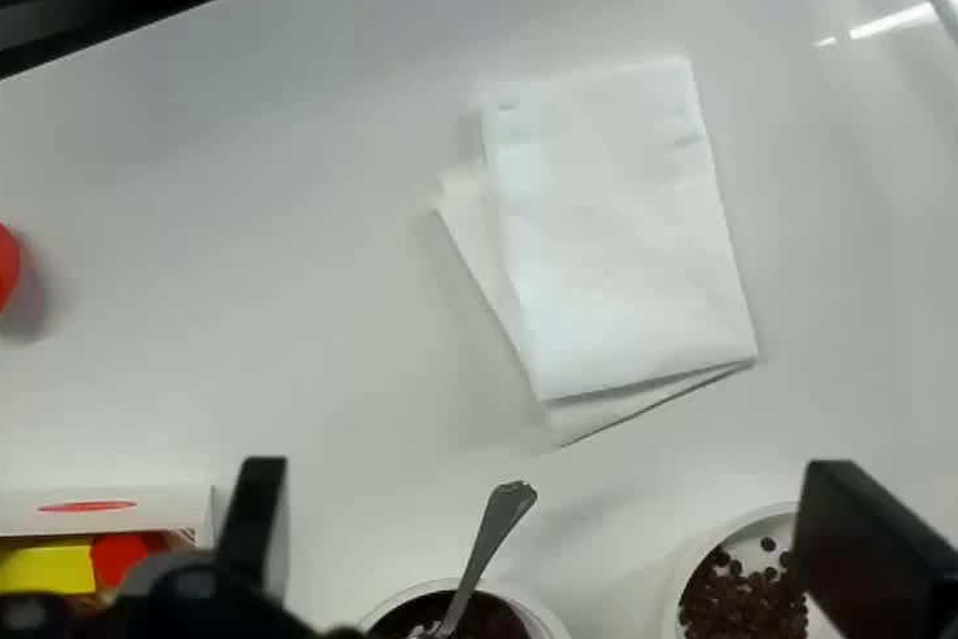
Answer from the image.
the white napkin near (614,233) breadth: 15.1 cm
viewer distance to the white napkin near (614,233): 54.5 cm
